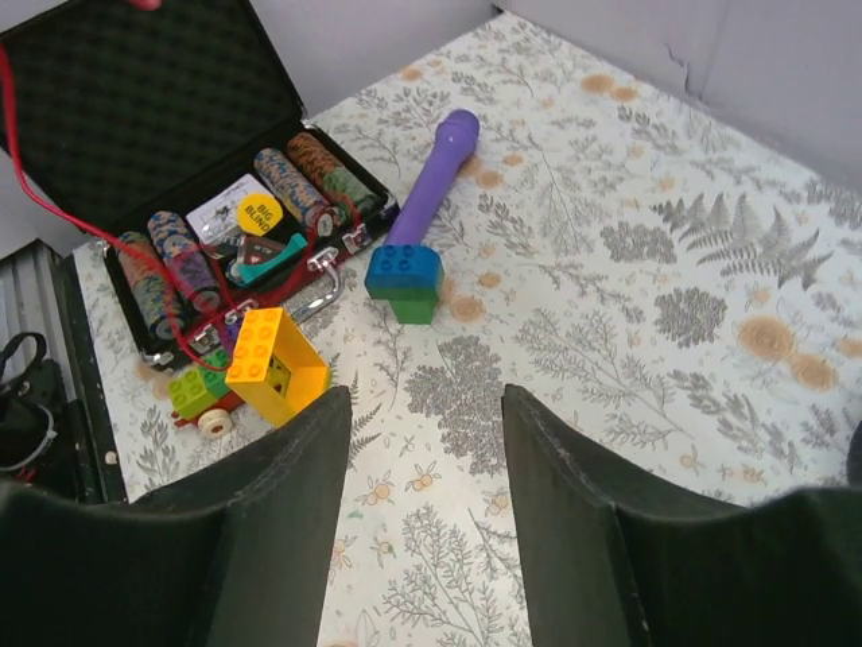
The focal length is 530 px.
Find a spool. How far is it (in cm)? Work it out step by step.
Pixel: (175, 243)
Edges: (170, 270), (200, 252)
Size in the image = √((200 − 170)² + (270 − 252)²) = 35 px
Physical size ≈ 3.6 cm
Depth = focal length × physical size ÷ size in the image = 530 × 3.6 ÷ 35 = 54.5 cm
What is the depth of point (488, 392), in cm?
44.9
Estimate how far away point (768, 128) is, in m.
0.539
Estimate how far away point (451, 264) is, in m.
0.536
